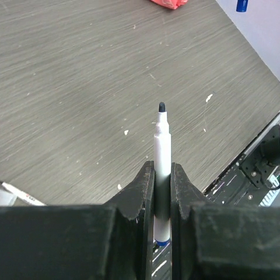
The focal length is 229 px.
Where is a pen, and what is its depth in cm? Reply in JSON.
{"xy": [162, 146], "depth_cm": 11.7}
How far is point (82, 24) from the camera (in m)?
0.487
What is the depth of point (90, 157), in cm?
40.5
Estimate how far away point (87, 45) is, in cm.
47.6
